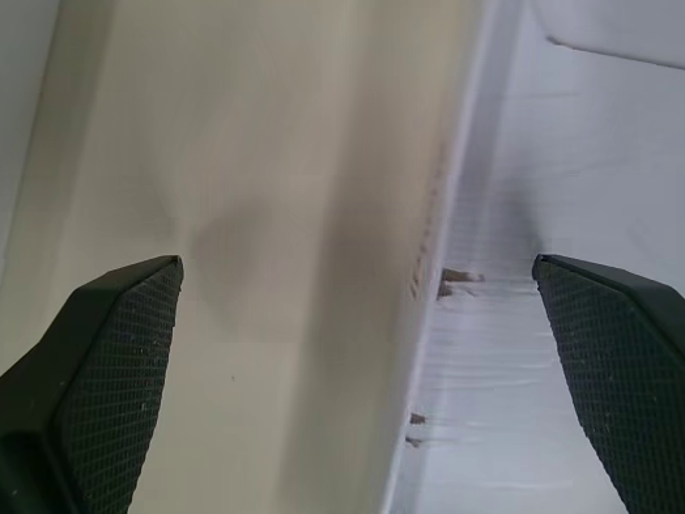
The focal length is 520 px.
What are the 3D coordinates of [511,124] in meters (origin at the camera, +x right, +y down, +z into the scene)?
(0.035, -0.028, 0.109)

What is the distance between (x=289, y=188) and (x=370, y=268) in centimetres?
2.5

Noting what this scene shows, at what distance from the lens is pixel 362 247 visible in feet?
0.377

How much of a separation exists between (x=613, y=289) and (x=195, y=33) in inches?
3.69

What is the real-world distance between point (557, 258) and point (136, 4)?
0.099m

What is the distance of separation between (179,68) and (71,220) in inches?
1.61

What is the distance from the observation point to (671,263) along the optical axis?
0.116 metres

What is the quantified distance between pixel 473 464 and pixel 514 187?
2.51 inches

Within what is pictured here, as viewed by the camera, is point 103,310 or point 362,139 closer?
point 103,310

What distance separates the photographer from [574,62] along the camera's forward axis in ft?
0.355

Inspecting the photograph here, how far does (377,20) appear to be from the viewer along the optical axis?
0.109 meters

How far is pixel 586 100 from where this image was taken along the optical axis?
10.9cm

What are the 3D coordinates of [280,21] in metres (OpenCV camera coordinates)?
(-0.013, -0.051, 0.108)

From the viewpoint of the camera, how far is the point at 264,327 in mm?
117

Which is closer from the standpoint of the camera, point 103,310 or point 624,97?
point 103,310

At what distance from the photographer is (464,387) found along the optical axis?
0.388 ft

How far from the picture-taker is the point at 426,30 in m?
0.108

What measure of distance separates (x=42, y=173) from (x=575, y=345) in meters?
0.112

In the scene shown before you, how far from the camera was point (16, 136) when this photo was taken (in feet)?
0.335

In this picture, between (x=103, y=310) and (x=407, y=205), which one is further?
(x=407, y=205)

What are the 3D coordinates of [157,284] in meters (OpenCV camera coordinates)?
(-0.031, 0.005, 0.086)
